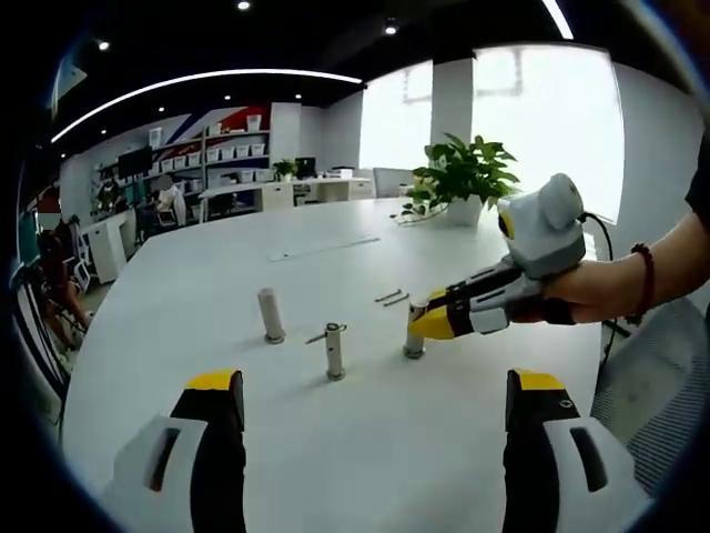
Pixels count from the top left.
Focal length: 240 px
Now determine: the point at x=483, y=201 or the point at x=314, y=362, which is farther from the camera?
The point at x=483, y=201
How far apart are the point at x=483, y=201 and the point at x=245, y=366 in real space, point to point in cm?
Around 79.5 cm
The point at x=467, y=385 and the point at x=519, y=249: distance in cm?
Around 14.4 cm
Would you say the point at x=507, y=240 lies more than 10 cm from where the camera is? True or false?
True
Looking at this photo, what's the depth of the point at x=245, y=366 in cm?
Around 21.4 cm
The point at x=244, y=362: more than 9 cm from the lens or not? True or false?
True
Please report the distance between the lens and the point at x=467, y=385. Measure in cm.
Around 20.6 cm
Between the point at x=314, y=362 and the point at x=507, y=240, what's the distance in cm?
Around 22.8 cm
